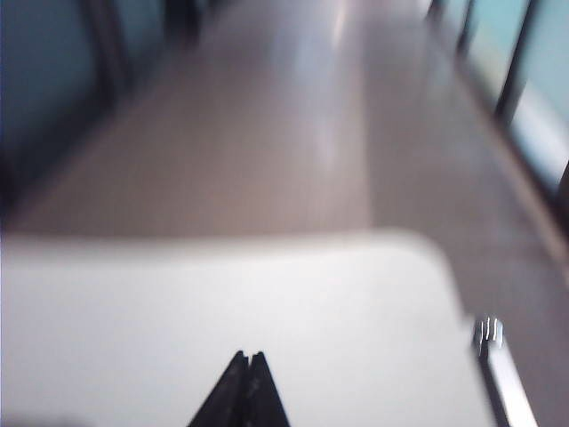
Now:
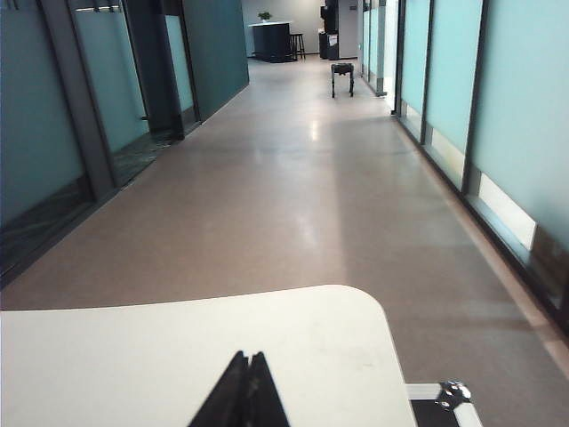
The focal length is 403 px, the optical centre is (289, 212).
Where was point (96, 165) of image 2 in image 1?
[111, 74]
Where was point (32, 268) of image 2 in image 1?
[59, 181]
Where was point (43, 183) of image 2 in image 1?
[60, 94]
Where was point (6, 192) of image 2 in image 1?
[25, 105]
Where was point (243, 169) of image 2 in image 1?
[262, 78]
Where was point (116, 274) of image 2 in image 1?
[141, 189]
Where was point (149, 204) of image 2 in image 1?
[168, 115]
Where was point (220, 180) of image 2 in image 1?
[239, 90]
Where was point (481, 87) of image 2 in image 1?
out of view
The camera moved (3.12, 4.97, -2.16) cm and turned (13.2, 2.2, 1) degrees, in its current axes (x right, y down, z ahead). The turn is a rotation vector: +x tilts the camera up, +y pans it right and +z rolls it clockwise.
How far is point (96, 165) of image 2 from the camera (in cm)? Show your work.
Same point in image 1: (111, 74)
Lens distortion: small
Without the rotation = (111, 74) rotated by (-13.2, -2.2, -1) degrees = (100, 173)
Disparity in y = 173 - 165 = 8 px, too small to triangulate
Depth by eye ~ 240.3 cm
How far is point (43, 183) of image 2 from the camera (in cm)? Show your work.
Same point in image 1: (60, 94)
Lens distortion: small
Without the rotation = (60, 94) rotated by (-13.2, -2.2, -1) degrees = (47, 193)
Disparity in y = 193 - 183 = 10 px
Pixels from centre = 193 - 212 = -19 px
Depth = (focal length * move down - pixels from centre * move ahead) / disparity = (403 * 4.97 - (-19) * (-2.16)) / 10 = (2002.91 - 41.04) / 10 = 1961.87 / 10 = 196.2 cm
